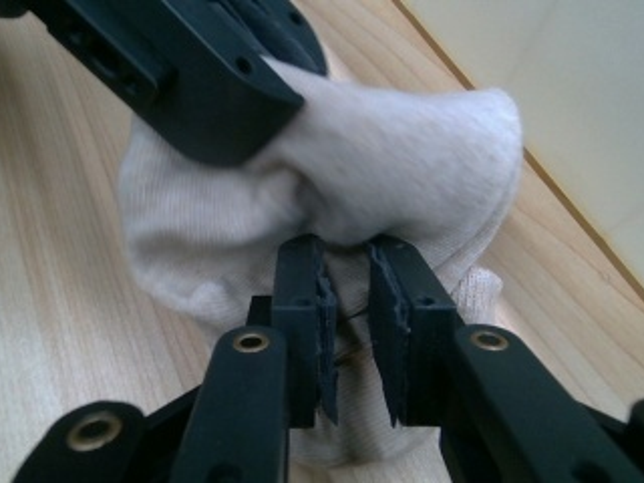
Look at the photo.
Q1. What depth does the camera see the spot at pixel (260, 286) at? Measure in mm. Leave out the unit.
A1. 89

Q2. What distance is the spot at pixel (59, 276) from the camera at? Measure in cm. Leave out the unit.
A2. 11.5

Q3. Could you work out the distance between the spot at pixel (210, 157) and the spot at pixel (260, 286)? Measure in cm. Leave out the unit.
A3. 3.0

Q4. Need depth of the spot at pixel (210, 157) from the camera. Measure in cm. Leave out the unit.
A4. 7.1

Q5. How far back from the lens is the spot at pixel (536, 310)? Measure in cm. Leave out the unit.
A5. 12.8

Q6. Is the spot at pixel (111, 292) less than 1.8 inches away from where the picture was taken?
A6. No.

